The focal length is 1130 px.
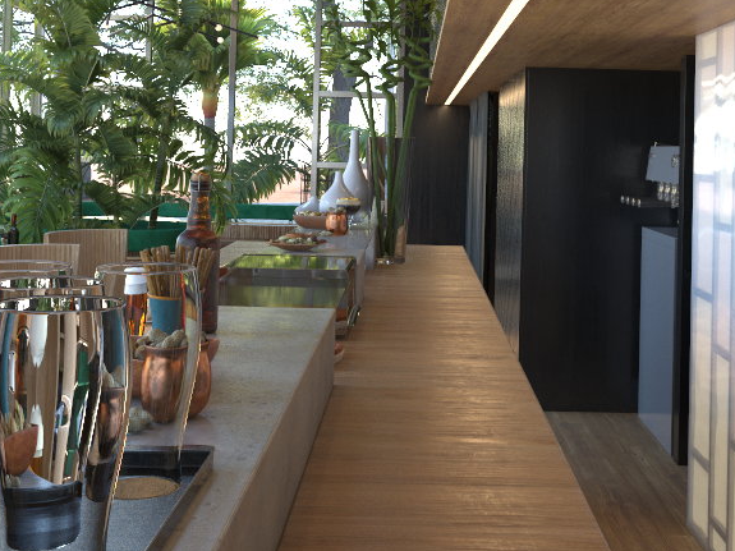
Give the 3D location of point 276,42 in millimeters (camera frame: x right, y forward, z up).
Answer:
(-1053, 12913, 2665)

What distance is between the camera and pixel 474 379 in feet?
7.91

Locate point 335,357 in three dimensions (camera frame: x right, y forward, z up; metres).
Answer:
(-0.07, 2.54, -0.17)

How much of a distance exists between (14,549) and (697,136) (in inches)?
163

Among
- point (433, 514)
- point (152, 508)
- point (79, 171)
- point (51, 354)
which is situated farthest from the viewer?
point (79, 171)

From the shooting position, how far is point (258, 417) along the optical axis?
141 centimetres

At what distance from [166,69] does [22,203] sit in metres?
1.74

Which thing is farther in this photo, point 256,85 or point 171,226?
point 256,85

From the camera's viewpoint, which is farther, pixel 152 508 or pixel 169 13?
pixel 169 13

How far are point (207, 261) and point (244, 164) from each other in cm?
1136

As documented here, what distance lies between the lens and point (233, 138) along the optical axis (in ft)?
42.7

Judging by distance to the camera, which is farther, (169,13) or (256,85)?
(256,85)

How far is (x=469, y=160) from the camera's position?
38.3ft

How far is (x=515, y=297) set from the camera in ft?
22.9

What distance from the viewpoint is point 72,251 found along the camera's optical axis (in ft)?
14.9

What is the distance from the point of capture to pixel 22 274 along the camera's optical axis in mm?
1054

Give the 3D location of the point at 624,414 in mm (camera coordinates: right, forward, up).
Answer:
(1507, 6740, -807)

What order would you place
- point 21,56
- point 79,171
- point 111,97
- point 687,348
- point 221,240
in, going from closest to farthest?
point 687,348
point 111,97
point 79,171
point 21,56
point 221,240

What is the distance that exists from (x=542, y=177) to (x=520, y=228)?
33 centimetres

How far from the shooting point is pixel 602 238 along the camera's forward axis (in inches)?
263

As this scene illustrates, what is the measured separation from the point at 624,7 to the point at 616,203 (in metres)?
3.02

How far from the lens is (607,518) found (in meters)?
4.89

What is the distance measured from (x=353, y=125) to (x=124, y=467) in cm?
1205
